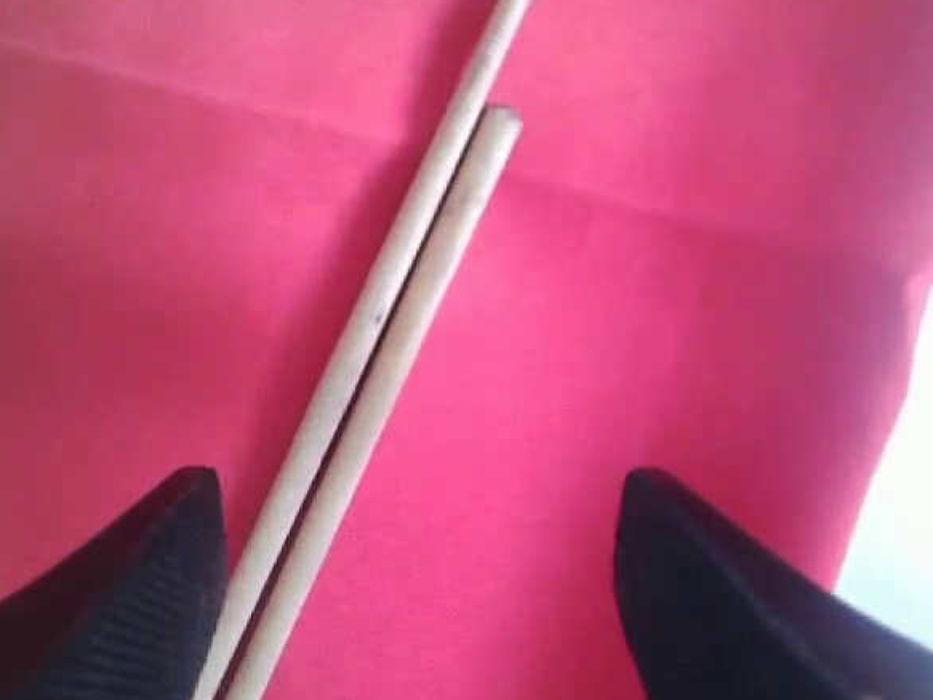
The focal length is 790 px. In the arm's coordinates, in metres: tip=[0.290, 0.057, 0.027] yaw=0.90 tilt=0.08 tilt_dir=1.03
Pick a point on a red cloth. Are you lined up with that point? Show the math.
Red cloth: at (167, 144)
Going straight down, the gripper lands at: (408, 413)
Offset right in the picture ≈ -0.042 m
Offset up in the picture ≈ 0.051 m
Picture right, in the arm's axes = (cos(yaw), sin(yaw)) = (cos(0.90), sin(0.90)) = (0.622, 0.783)
Picture up, in the arm's axes = (-sin(yaw), cos(yaw)) = (-0.783, 0.622)
Move = offset right × picture right + offset up × picture up = -0.042 × (0.622, 0.783) + 0.051 × (-0.783, 0.622) = (-0.066, -0.001) m
New position = tip + move = (0.290, 0.057) + (-0.066, -0.001) = (0.224, 0.056) m
Length of the move = √((-0.066)² + (-0.001)²) = 0.066 m
Lined up (within 0.02 m)? 0.066 ≥ 0.02, so no
